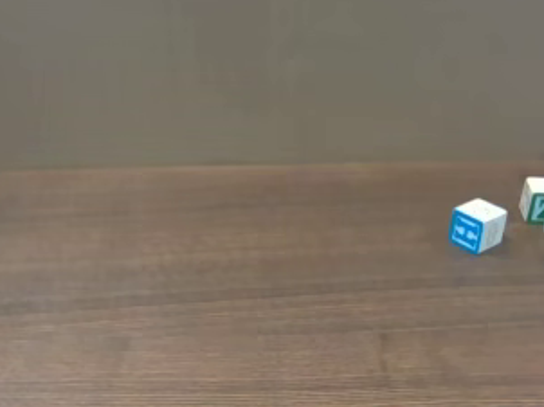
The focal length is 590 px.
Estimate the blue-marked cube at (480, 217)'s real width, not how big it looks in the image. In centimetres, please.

4.1 cm.

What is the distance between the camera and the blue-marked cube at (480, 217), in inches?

18.0 in.

